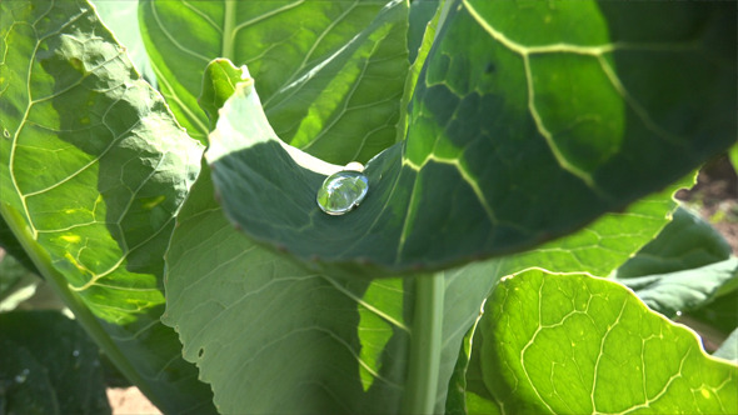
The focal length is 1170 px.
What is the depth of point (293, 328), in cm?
28.8
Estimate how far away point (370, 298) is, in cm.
29.4
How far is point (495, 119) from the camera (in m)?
0.191
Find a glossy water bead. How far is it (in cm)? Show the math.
Location: (343, 191)
Edges: (320, 208), (364, 175)
Apparent size = sqrt((364 - 320)^2 + (208 - 175)^2) = 55 px
Physical size ≈ 1.1 cm
Depth = focal length * physical size / apparent size = 1170 * 1.1 / 55 = 23.4 cm
